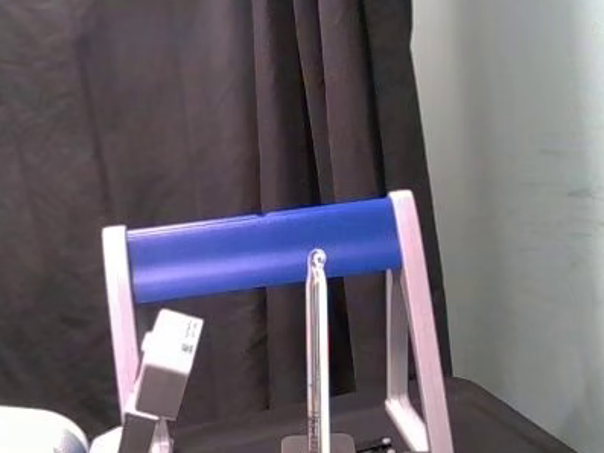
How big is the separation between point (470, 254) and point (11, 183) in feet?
3.27

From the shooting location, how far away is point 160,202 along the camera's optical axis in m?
1.23

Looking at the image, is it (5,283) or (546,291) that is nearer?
(546,291)

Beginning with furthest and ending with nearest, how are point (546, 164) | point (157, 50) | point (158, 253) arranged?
point (157, 50) → point (546, 164) → point (158, 253)

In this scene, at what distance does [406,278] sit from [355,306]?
16.38 inches

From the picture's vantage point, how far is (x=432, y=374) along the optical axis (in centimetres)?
57.6

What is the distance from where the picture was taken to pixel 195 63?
1.19 m

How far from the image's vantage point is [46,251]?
1263 millimetres

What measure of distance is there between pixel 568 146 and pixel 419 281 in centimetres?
51.1

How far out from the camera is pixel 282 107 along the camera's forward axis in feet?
3.52

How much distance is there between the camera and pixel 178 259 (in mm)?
558

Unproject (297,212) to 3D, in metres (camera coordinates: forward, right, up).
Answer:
(0.585, -0.005, 0.014)

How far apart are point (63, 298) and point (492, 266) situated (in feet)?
2.97

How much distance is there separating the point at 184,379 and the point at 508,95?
95.2 centimetres

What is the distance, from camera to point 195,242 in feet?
1.85

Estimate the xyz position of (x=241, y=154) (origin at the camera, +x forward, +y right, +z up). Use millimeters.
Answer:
(1159, -118, 139)

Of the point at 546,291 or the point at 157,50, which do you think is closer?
the point at 546,291

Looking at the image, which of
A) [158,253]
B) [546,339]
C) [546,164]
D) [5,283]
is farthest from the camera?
[5,283]

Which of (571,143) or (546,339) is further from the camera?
(546,339)

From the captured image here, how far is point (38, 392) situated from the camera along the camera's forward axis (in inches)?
51.27

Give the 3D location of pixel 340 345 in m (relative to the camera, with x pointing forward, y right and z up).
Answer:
(1.137, 0.071, -0.227)

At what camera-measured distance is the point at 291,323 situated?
1.11 metres

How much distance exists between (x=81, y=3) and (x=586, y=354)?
3.742ft
